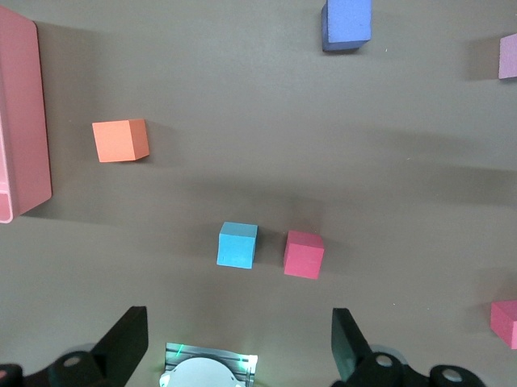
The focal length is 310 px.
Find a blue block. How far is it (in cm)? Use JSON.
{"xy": [237, 237], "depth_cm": 52.2}
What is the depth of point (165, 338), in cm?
66.5
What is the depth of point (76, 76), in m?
0.52
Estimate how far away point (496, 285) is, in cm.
59.2
